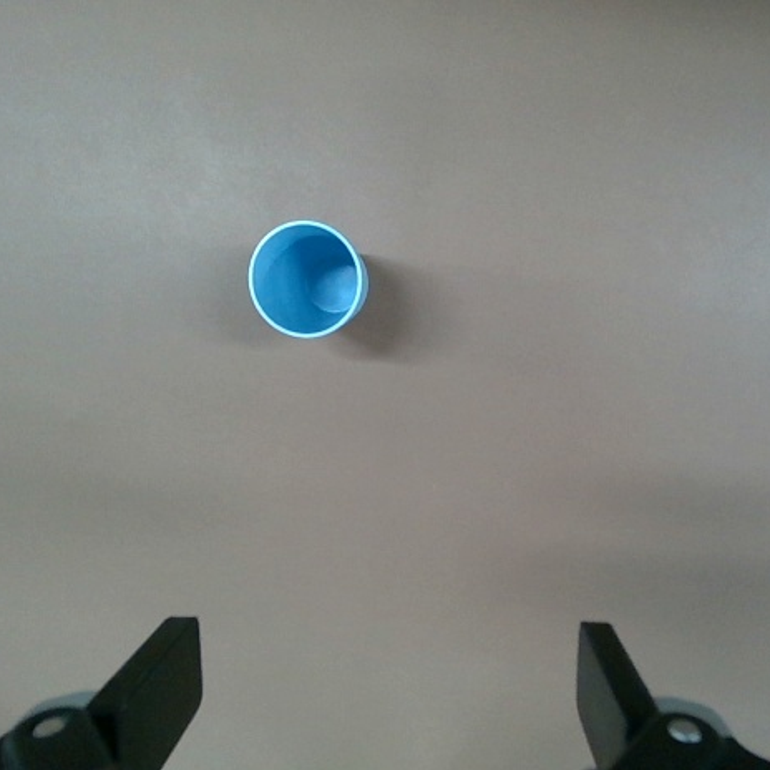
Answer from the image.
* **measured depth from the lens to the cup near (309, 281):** 21.1 inches
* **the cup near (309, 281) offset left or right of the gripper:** Left by 3.6 inches
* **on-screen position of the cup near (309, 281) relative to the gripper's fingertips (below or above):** Above
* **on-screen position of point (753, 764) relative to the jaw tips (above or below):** Below
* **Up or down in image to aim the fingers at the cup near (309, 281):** Up
